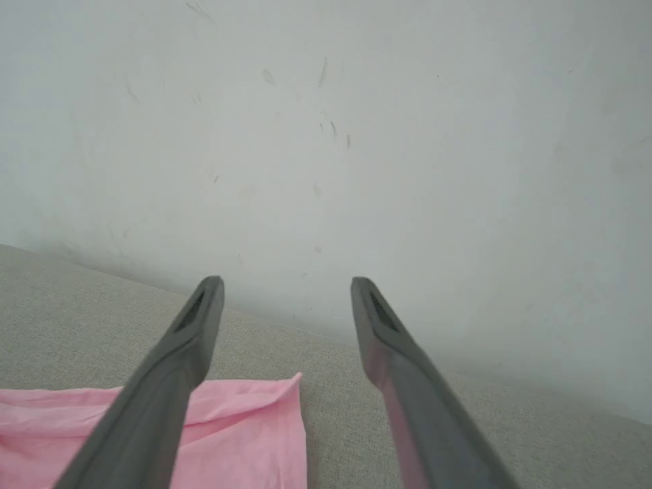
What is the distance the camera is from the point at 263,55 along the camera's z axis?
378 millimetres

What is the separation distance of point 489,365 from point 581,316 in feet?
0.389

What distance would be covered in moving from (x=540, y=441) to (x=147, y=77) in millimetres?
584

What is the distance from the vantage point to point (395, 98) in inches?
14.38

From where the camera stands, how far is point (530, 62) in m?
0.329

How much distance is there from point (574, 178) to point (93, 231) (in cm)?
66.2

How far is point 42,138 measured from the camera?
0.488m

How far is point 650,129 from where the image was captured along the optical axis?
32.5 cm

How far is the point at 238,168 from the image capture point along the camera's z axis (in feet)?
1.416

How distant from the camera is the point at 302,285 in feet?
1.548

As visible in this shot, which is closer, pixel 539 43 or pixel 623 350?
pixel 539 43

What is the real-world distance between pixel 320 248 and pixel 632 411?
0.438 metres

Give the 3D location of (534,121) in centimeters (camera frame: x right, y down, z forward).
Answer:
(19.8, -11.6, 34.5)

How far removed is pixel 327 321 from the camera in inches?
19.01

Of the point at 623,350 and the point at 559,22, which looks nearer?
the point at 559,22

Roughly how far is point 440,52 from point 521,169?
0.459 feet

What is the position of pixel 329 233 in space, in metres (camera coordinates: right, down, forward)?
(0.003, -0.014, 0.434)

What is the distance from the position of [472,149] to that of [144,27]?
0.403 m

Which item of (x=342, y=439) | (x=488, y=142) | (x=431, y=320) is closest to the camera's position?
(x=342, y=439)

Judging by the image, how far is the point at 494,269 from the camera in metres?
0.402

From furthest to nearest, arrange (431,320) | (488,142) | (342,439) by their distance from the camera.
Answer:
(431,320) > (488,142) > (342,439)

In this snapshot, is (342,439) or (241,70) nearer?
(342,439)

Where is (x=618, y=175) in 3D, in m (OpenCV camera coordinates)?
(0.278, -0.065, 0.344)
